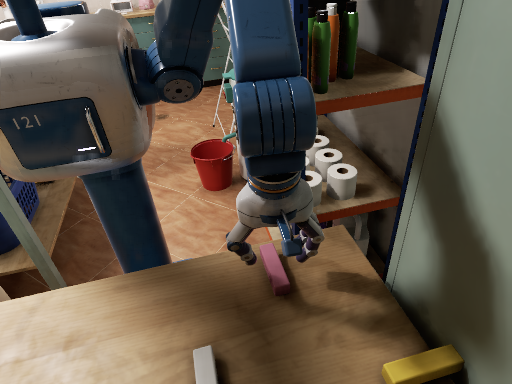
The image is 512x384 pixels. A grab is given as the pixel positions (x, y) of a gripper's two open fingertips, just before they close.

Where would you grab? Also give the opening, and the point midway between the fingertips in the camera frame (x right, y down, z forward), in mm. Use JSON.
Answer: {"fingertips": [[259, 274], [288, 267]], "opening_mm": 46, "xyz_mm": [28, 123, 539]}

